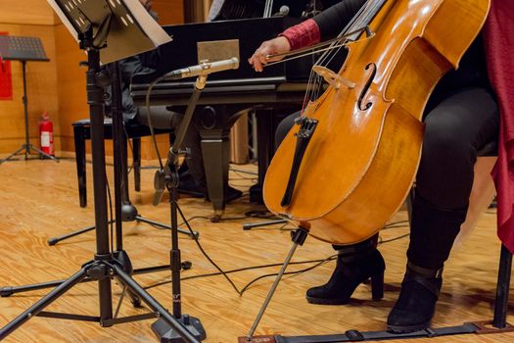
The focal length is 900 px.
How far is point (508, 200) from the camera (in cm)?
241.3
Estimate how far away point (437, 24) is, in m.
2.328
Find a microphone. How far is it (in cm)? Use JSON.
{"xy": [203, 69], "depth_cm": 228.6}
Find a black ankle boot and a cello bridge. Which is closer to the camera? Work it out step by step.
Black ankle boot: pixel (351, 275), depth ~ 267.8 cm
Cello bridge: pixel (333, 77), depth ~ 237.1 cm
Compare the depths: 237.1 < 267.8
Closer: cello bridge
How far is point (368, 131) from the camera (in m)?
2.245
